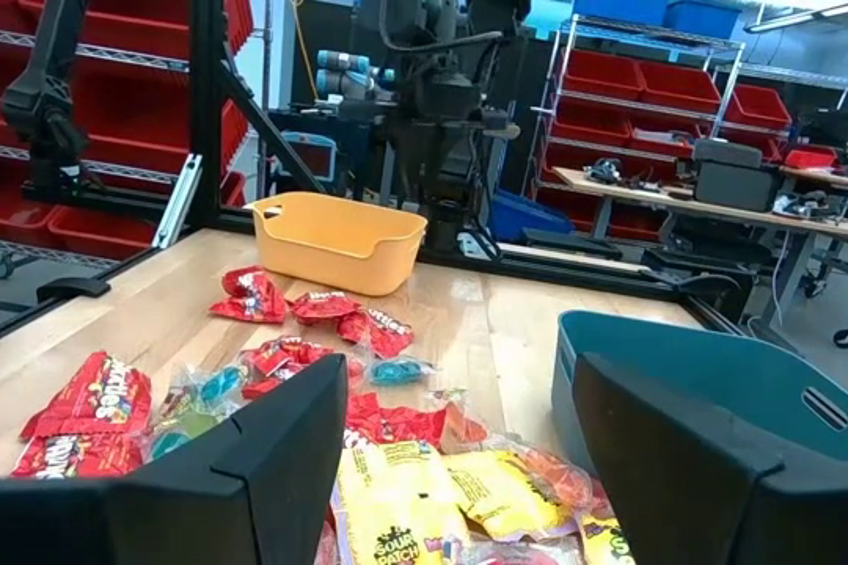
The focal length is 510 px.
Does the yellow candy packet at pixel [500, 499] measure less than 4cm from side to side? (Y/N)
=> N
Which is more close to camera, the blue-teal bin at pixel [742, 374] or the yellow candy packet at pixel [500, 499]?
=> the yellow candy packet
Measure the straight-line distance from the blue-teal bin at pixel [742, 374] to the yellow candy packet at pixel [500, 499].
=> 27.5cm
